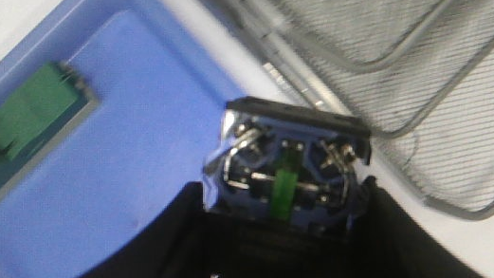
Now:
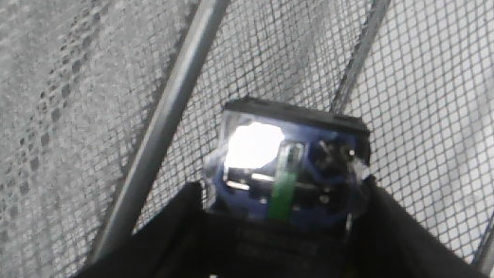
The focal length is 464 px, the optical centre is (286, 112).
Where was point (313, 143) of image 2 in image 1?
moved
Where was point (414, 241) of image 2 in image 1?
on the gripper
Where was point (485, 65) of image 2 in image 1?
out of view
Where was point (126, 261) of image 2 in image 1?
on the gripper
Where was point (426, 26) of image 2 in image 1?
out of view
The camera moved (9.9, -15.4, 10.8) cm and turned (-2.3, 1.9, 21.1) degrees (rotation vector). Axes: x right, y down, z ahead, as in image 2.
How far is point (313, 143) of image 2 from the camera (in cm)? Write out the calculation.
Same point in image 1: it moved, so can't triangulate
Depth by eye ≈ 10.6 cm
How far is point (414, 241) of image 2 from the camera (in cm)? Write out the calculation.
Same point in image 1: it moves with the camera, so can't triangulate
Depth by eye ≈ 8.9 cm
